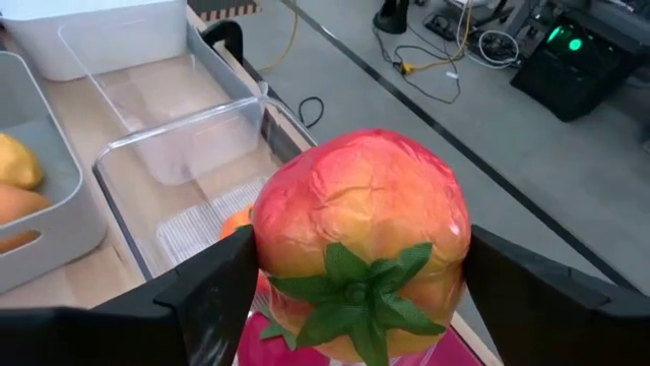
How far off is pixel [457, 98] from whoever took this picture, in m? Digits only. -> 2.076
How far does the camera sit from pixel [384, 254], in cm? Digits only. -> 8.5
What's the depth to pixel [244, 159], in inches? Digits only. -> 15.1
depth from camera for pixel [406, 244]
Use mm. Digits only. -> 85
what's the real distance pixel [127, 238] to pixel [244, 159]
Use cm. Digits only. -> 19.4
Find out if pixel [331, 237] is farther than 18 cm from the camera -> no
